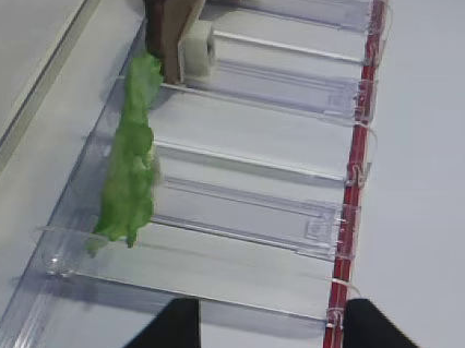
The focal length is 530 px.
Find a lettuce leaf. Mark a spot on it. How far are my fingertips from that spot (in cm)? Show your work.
Where the fingertips would meet: at (274, 325), depth ≈ 12.2 cm
Lettuce leaf: at (133, 172), depth ≈ 25.6 cm
Forward = object depth − fingertip depth = 25.6 − 12.2 = 13.4 cm
Right of the fingertips ≈ -6.8 cm
Down from the fingertips ≈ -4.6 cm
Total distance = √(forward² + right² + down²) = √(13.4² + (-6.8)² + (-4.6)²) = 15.7 cm
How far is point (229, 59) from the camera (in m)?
0.422
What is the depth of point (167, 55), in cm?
35.0
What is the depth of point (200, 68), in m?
0.388
